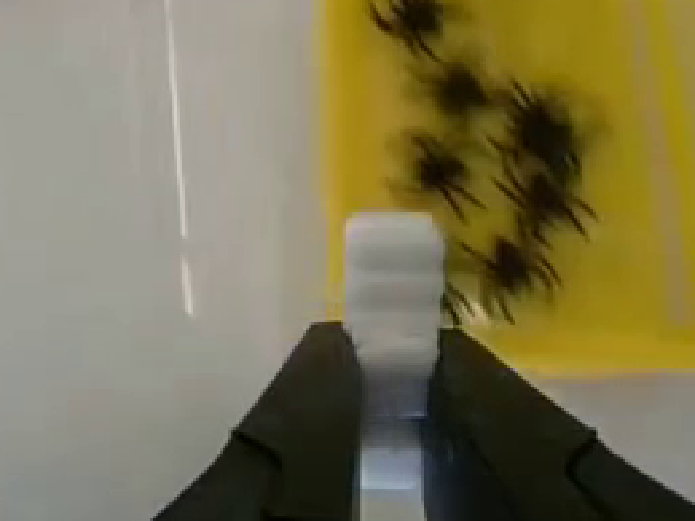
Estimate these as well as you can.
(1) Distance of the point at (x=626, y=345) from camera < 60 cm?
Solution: yes
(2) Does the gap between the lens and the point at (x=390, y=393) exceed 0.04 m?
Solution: yes
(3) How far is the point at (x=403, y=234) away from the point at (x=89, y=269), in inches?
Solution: Roughly 7.5 in.
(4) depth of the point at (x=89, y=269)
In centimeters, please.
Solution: I'd say 27.2 cm.
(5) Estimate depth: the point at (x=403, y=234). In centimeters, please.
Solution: It's 10.3 cm away.
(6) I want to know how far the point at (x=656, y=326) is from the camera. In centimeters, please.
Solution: Estimated at 26.5 cm.
